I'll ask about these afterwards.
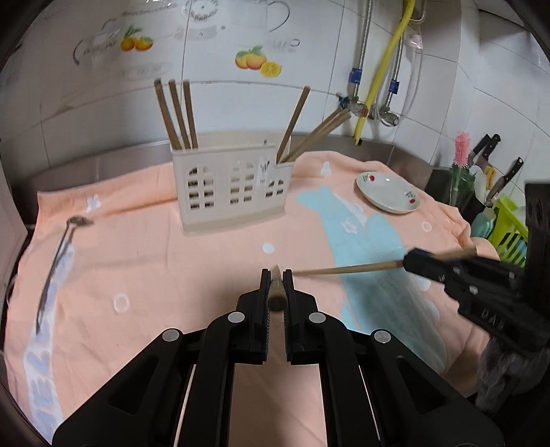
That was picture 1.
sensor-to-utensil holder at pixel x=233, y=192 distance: 31.0 cm
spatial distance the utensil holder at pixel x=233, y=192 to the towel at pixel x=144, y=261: 17.0 cm
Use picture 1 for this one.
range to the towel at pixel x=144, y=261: 26.1 cm
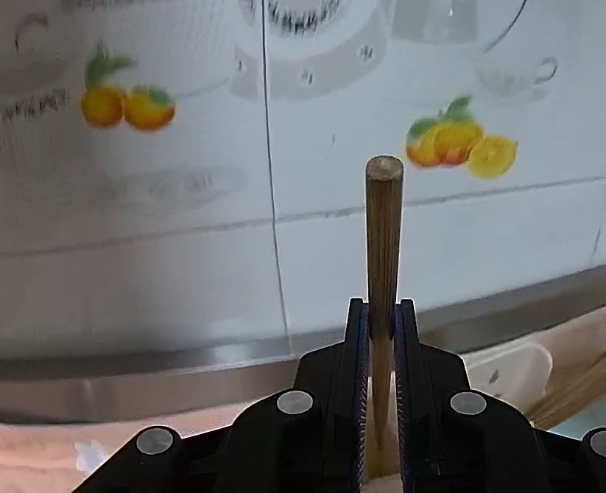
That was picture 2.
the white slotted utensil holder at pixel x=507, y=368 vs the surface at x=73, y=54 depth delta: 6.6 cm
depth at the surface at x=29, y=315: 33.3 cm
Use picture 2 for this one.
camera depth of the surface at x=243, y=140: 29.5 cm
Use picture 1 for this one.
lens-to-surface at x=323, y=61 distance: 36.9 cm
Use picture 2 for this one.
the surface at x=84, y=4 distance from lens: 23.0 cm
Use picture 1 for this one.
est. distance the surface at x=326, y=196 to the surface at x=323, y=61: 32.4 cm
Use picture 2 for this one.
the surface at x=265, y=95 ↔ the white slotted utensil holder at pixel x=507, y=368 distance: 26.3 cm
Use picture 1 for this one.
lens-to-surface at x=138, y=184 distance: 33.7 cm
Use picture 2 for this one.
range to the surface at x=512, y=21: 27.7 cm
